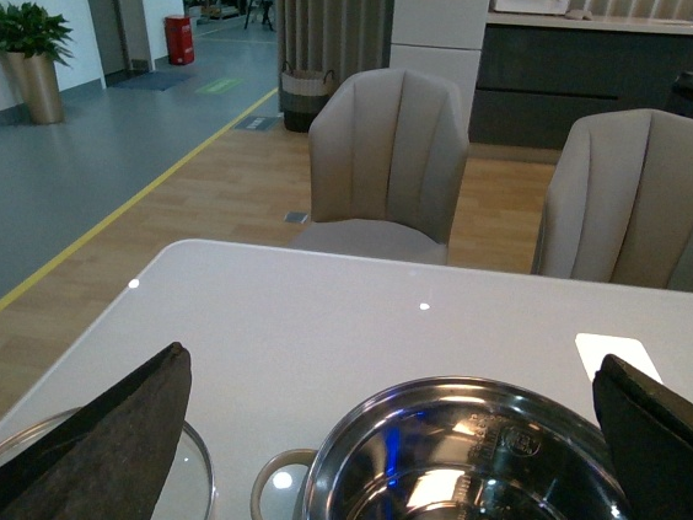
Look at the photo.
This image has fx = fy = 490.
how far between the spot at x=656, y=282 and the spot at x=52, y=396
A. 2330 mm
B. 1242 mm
B
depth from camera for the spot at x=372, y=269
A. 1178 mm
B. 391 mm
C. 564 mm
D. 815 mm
D
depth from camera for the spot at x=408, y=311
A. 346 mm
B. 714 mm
B
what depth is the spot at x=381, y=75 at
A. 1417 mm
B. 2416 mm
A
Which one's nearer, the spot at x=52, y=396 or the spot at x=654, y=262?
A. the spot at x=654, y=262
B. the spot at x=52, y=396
B
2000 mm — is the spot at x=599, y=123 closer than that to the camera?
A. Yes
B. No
A
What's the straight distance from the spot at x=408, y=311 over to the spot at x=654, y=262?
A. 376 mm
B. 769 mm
B
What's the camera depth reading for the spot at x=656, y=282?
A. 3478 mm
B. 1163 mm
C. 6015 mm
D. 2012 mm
B
